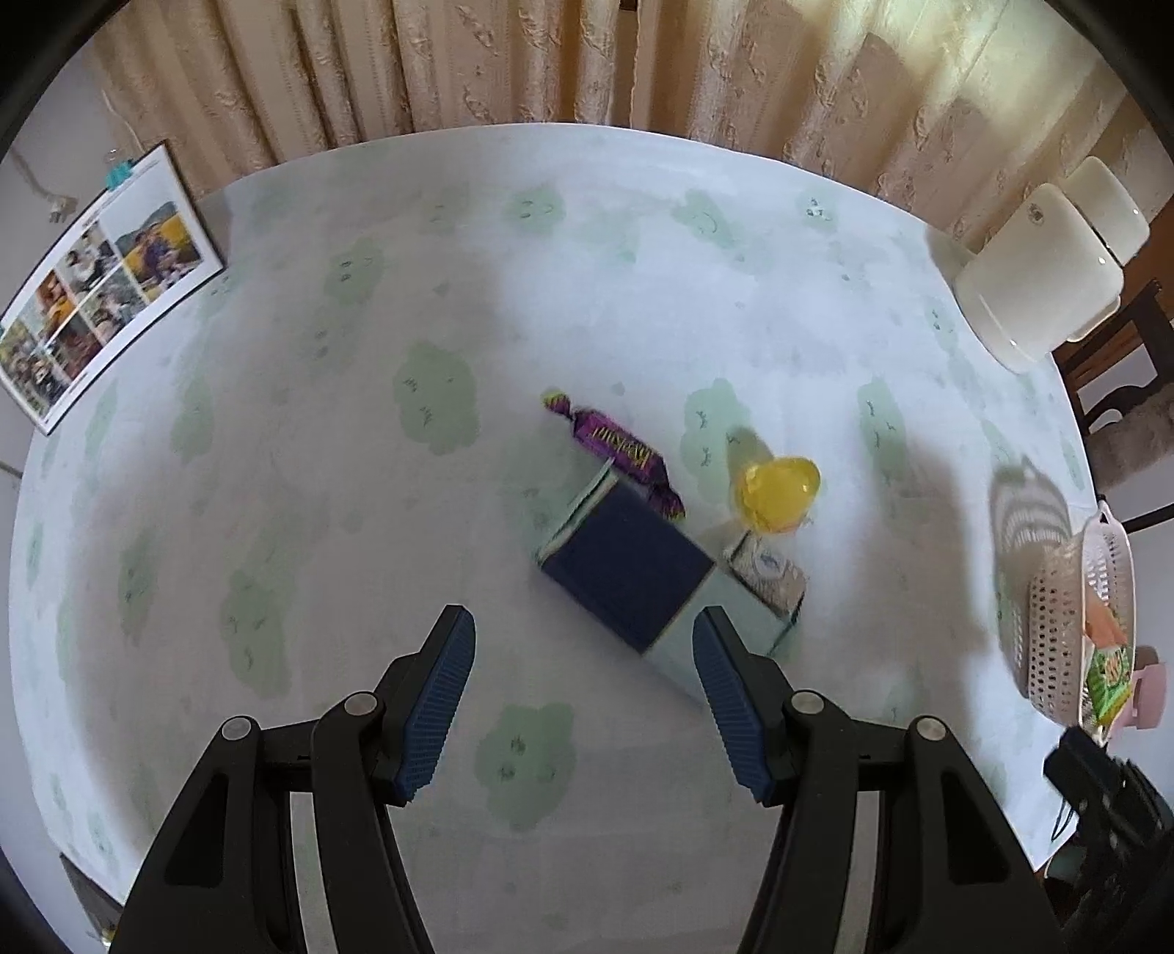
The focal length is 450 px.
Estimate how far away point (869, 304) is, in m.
0.28
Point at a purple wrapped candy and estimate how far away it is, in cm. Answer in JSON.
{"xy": [617, 448], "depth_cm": 21.7}
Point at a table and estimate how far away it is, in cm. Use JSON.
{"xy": [294, 456], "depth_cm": 21.6}
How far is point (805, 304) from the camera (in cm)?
26.8
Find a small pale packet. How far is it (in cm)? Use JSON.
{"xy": [767, 577], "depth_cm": 19.7}
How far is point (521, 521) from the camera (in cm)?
21.4
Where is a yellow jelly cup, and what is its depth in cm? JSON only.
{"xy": [780, 490], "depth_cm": 19.7}
